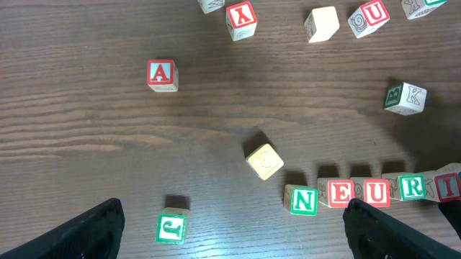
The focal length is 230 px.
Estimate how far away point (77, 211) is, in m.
0.27
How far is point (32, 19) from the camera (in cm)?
29.6
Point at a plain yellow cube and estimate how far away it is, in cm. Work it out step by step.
Position in the image: (264, 161)
Edge pixels: (255, 149), (274, 173)
Span in pixels = √((274 - 255)² + (173 - 149)²) = 31 px
Physical span ≈ 3.3 cm
Depth = focal length · physical span / span in pixels = 230 · 3.3 / 31 = 24.5 cm
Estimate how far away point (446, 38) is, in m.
0.32
